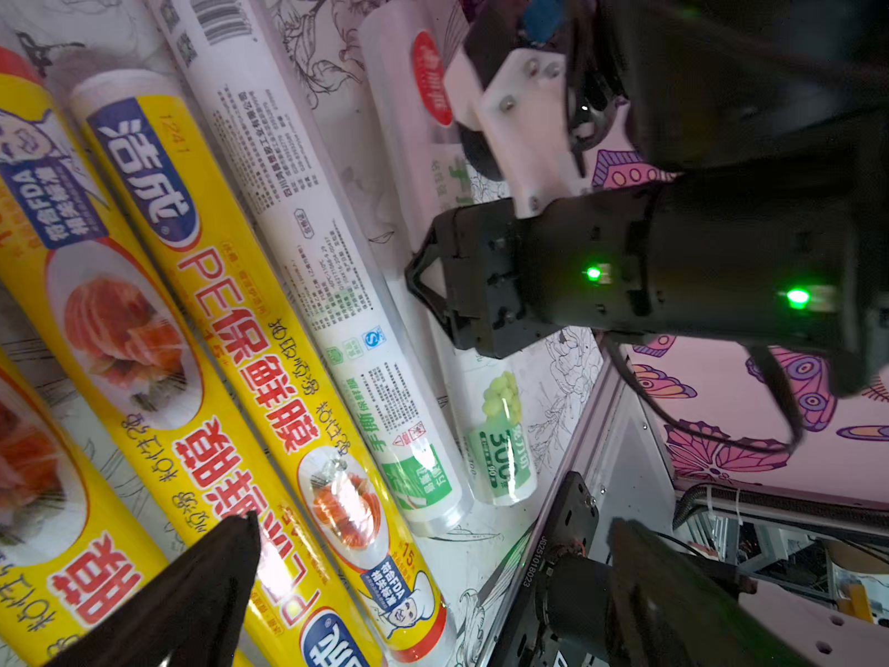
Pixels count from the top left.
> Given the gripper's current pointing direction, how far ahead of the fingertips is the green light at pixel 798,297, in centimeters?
2.4 centimeters
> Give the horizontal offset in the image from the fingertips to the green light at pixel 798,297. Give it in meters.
0.091 meters to the right
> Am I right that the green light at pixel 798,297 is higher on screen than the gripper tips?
yes
